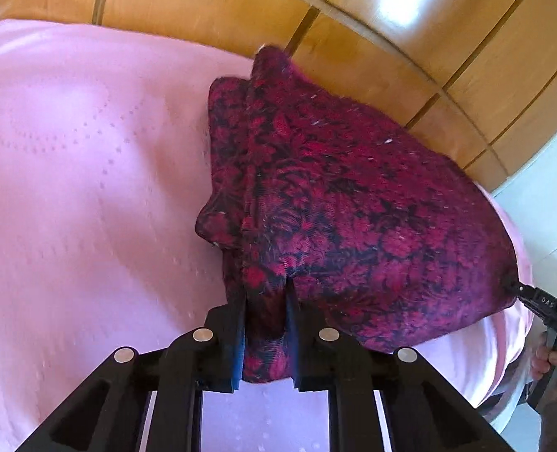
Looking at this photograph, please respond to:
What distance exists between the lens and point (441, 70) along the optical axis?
0.438 m

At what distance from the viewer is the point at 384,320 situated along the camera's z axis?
0.135m

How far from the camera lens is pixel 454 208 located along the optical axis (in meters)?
0.185

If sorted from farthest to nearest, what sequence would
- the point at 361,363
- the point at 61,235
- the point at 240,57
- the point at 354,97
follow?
the point at 354,97 > the point at 240,57 > the point at 61,235 > the point at 361,363

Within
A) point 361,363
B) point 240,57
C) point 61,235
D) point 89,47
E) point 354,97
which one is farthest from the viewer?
point 354,97

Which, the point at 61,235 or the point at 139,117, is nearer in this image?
the point at 61,235

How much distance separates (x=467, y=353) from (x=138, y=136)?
0.378 meters

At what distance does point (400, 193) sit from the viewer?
0.503ft

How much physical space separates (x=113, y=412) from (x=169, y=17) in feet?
1.659

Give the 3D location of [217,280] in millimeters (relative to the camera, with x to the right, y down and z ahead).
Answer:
(-32, 29, 131)

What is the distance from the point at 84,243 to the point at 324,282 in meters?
0.123

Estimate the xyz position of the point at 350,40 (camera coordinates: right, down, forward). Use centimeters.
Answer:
(14.5, -36.0, 39.2)

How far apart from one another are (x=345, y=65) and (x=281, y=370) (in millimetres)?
539

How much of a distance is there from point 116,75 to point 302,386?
280 mm

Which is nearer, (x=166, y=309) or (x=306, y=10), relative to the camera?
(x=166, y=309)

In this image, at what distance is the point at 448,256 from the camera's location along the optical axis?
15.8 cm

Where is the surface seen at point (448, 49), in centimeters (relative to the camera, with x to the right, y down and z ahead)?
(39.4, -39.6, 38.3)

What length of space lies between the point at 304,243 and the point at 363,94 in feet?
1.759

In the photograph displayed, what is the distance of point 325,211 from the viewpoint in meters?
0.117

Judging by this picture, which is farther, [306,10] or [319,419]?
[306,10]

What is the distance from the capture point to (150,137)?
160 millimetres

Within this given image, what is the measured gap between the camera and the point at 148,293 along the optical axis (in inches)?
4.33

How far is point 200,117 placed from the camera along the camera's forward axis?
0.196m
